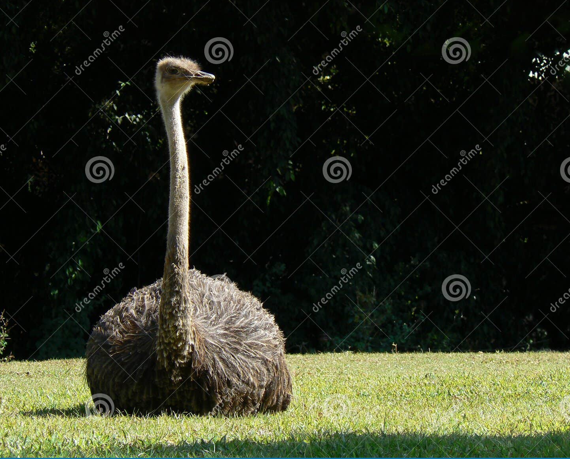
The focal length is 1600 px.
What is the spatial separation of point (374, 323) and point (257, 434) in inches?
610

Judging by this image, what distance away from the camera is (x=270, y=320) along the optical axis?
1203cm

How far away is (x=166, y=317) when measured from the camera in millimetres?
9900

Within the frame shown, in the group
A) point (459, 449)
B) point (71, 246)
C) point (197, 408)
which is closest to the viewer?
point (459, 449)

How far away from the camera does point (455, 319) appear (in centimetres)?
2561

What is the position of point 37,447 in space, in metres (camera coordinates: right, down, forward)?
(-1.27, 1.12, 8.21)

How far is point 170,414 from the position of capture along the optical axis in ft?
33.4

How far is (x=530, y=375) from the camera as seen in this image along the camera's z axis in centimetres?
1657

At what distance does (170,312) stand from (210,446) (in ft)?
5.80

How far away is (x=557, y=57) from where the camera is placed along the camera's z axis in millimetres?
24298

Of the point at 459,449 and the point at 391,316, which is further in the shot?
the point at 391,316

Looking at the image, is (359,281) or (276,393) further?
(359,281)

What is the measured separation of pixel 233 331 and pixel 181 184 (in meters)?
1.40

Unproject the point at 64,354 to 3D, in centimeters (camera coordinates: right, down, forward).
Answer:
(-314, 179, 2274)

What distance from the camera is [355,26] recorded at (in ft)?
75.9

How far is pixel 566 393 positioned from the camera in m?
13.4

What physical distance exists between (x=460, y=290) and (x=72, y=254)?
671 centimetres

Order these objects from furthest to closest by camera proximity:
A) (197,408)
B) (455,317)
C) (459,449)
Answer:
(455,317), (197,408), (459,449)

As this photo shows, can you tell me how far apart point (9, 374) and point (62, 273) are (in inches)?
170

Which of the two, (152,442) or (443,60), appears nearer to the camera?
(152,442)

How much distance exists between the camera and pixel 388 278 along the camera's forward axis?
25.0m

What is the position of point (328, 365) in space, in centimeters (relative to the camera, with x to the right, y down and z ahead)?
(53, 164, 1931)

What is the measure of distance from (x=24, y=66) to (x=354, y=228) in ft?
18.7
